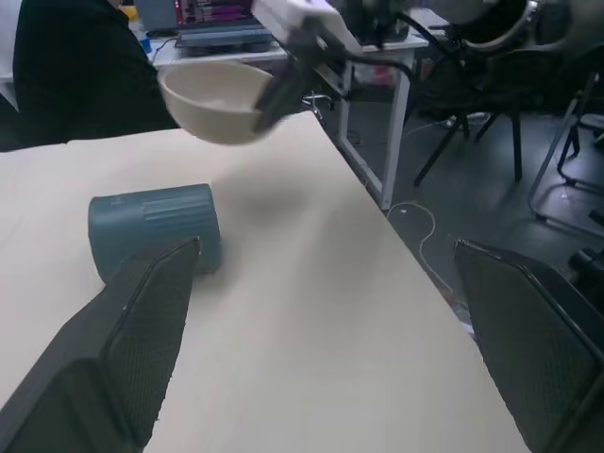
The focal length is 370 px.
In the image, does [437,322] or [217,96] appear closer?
[437,322]

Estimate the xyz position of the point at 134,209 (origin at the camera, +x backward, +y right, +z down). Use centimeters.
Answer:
(-30.8, -13.9, -1.5)

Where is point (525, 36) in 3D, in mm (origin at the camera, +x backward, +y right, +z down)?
(-317, 193, -166)

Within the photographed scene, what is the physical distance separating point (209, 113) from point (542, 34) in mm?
297

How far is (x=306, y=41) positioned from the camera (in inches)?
11.35

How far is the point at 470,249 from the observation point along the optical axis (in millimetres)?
91

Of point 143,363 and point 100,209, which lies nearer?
point 143,363

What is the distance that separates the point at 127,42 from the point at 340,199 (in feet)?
2.365

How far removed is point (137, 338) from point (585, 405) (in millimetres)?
75

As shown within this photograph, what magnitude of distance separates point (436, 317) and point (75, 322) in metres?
0.293

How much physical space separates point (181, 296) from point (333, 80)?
284mm

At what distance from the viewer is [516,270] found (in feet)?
0.241

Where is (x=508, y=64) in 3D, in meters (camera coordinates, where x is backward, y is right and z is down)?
(-0.336, 0.189, -0.150)

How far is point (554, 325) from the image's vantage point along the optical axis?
0.210 feet

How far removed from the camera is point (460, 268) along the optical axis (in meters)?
0.097

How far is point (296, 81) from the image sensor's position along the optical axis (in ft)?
1.033

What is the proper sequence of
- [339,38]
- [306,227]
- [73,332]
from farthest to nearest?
[306,227] > [339,38] > [73,332]

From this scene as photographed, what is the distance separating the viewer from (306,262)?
35.9cm

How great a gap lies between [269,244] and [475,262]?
29.9 cm

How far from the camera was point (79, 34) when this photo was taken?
0.824 metres

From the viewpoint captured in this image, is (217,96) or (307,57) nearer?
(307,57)

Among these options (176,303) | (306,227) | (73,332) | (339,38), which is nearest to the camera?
(73,332)

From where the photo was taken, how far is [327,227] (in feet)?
1.320
